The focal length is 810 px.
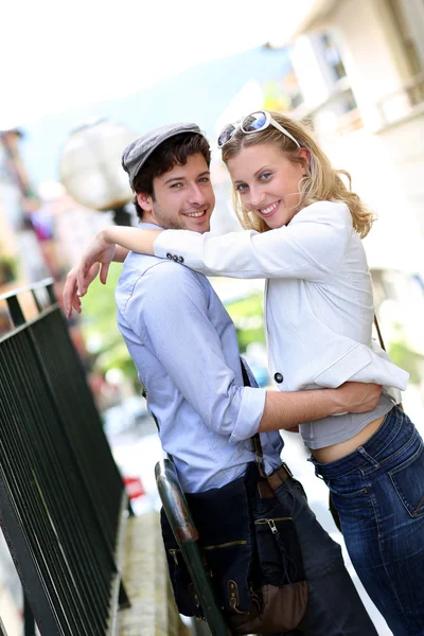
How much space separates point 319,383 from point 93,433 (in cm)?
317

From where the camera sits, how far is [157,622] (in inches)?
143

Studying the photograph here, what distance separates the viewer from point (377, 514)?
83.2 inches

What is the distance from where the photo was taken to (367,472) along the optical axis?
2.13 meters

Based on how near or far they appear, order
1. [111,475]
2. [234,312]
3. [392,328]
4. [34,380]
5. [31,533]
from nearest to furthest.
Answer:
1. [31,533]
2. [34,380]
3. [111,475]
4. [392,328]
5. [234,312]

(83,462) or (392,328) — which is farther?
(392,328)

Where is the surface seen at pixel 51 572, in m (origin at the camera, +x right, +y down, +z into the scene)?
(-0.52, 0.82, 2.59)

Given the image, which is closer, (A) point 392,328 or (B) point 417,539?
(B) point 417,539

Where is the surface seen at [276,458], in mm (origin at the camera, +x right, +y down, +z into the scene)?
(183, 400, 2295)

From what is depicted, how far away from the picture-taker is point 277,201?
225 centimetres

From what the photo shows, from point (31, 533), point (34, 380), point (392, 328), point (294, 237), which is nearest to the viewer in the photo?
point (294, 237)

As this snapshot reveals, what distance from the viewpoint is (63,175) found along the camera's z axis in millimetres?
6309

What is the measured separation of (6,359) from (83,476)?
1.12 meters

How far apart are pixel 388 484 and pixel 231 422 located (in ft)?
1.47

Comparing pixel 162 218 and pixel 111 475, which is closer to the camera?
pixel 162 218

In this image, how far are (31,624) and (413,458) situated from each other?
5.54 ft

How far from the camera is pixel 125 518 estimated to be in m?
5.33

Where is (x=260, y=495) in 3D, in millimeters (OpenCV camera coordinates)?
(130, 477, 2166)

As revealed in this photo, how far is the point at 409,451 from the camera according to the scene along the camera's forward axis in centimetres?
217

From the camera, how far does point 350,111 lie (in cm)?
1406

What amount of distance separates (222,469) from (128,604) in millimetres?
1974

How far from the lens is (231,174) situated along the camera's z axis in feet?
7.59

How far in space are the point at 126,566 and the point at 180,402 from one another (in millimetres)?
2614
